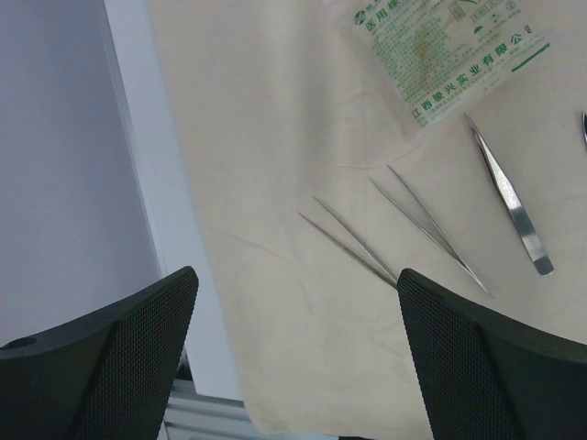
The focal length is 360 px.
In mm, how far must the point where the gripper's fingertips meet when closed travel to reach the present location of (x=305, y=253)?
151

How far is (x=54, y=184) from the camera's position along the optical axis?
0.29 m

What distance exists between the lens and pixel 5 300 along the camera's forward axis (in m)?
0.25

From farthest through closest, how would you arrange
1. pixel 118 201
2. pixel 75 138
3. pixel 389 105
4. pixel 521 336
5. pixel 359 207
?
pixel 118 201, pixel 75 138, pixel 359 207, pixel 389 105, pixel 521 336

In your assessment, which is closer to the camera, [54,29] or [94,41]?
[54,29]

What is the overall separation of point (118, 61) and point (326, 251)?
23.1cm

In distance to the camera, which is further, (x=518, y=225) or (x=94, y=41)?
(x=94, y=41)

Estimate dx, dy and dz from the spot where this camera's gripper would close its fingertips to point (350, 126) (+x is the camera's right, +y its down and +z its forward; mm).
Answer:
(38, -89, 107)

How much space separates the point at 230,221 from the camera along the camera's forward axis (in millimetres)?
308

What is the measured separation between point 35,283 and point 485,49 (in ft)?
1.13

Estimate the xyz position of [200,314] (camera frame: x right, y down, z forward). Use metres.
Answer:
(-0.099, 0.092, 0.355)

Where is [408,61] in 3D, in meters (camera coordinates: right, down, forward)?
(0.065, -0.096, 0.212)

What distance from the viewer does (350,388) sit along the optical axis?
0.34 m

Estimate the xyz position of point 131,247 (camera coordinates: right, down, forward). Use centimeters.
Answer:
(-17.2, 2.5, 36.5)

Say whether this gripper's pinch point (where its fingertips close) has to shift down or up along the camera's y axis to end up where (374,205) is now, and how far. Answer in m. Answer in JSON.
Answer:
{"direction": "up", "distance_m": 0.033}

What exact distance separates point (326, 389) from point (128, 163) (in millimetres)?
297

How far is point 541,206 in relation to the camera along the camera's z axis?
242 mm

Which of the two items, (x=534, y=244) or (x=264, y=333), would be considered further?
(x=264, y=333)

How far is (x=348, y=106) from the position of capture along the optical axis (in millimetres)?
252

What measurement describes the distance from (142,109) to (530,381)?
0.32m

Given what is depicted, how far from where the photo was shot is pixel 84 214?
1.031ft

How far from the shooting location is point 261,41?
252 millimetres

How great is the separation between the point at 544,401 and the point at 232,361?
343mm

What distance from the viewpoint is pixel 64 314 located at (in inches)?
11.66

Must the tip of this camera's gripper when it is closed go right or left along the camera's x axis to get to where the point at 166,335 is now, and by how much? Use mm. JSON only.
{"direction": "left", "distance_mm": 42}

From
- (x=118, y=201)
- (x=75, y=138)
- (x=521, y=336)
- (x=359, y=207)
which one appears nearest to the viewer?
(x=521, y=336)

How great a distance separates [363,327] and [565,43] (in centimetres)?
24.4
